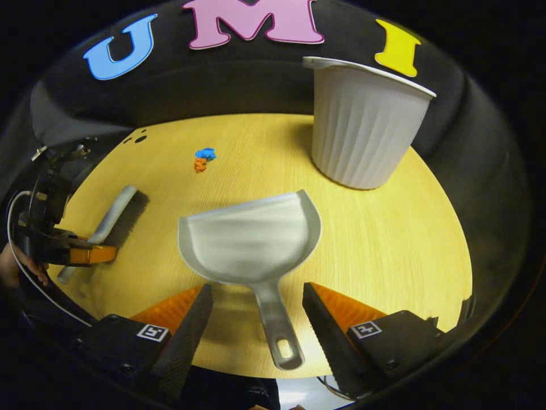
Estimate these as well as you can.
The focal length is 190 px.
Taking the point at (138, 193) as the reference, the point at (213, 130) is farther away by 15.6 cm.
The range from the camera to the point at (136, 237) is 24.2 cm.
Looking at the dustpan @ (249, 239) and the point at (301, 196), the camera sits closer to the dustpan @ (249, 239).
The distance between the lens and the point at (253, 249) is 23.6 cm.
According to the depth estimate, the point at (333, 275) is 21.2 cm from the camera.
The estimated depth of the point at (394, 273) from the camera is 20.7 cm.
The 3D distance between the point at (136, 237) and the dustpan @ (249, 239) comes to 20.1 cm.
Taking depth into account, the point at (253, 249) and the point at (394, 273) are 21.6 cm apart.
